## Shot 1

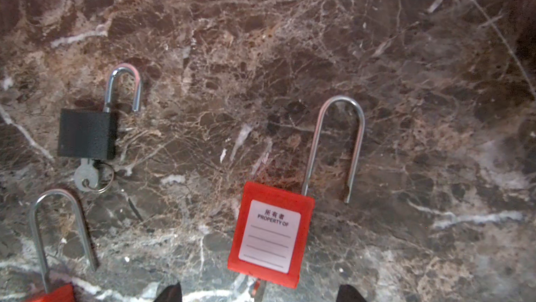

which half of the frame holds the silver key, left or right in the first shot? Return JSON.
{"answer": "left"}
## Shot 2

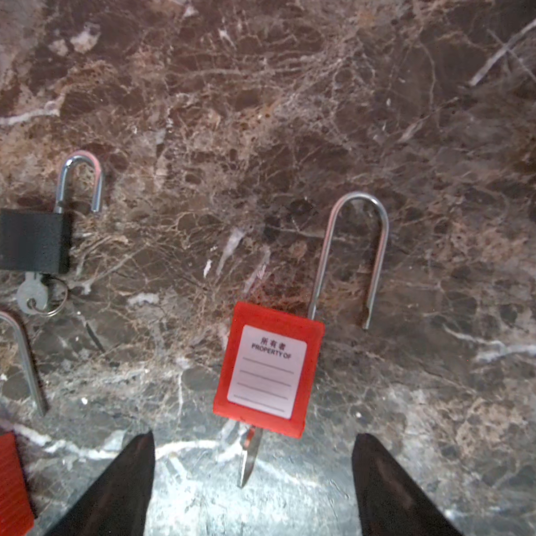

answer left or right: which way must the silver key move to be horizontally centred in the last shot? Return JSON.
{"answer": "right"}
